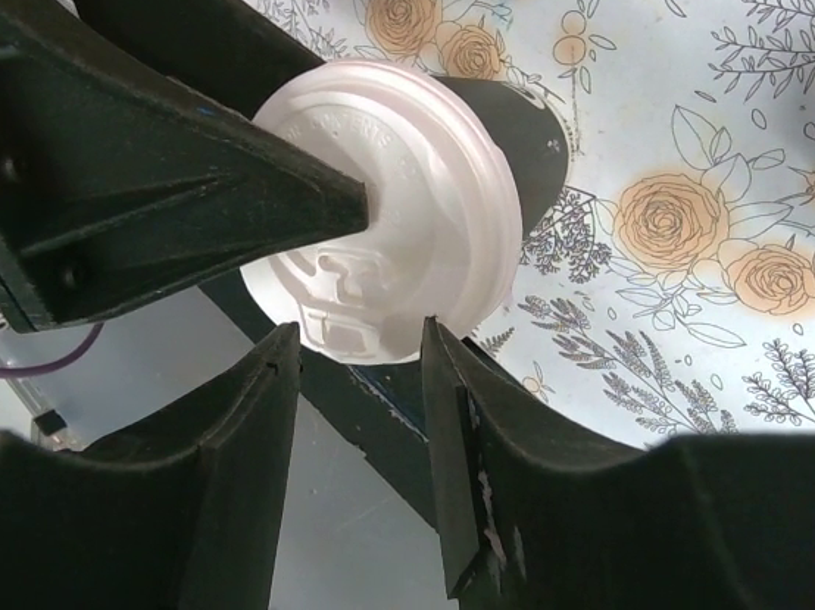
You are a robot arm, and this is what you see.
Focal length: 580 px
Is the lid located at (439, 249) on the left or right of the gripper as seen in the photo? right
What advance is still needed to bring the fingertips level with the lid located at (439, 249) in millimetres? 18 millimetres
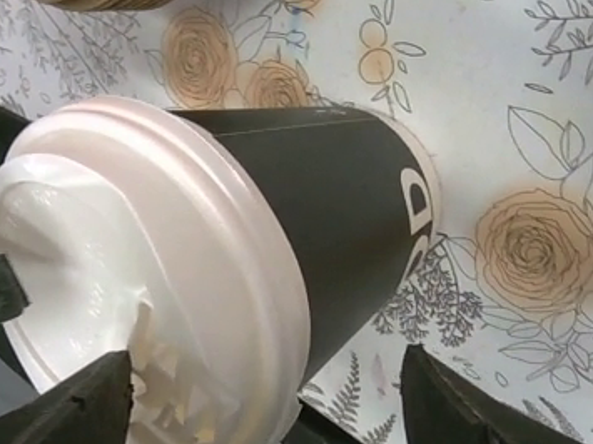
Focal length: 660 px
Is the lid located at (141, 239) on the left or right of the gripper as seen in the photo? left
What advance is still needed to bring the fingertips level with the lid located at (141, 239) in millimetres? 6 millimetres
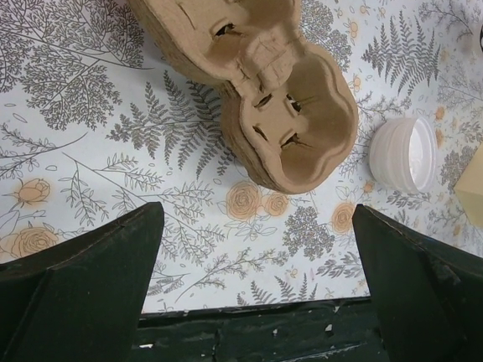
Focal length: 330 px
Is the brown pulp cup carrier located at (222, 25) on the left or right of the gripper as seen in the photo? left
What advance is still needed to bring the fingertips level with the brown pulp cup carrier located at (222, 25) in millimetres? 165 millimetres
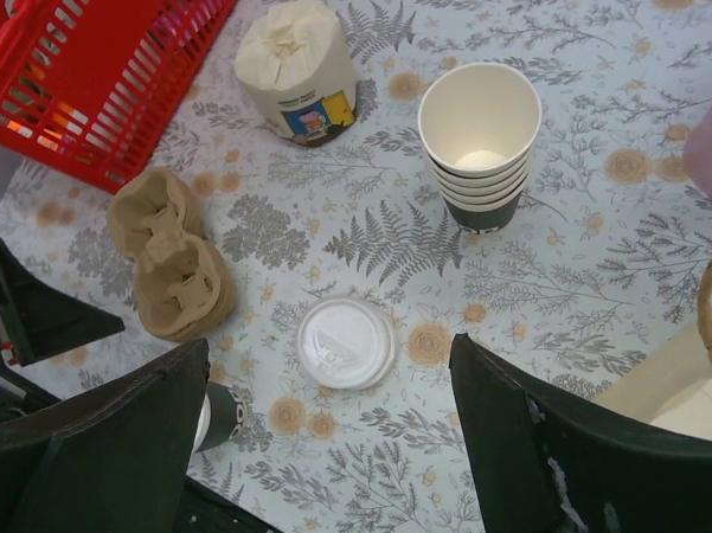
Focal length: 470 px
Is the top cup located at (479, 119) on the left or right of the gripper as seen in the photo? right
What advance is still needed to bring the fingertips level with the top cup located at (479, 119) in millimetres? 260 millimetres
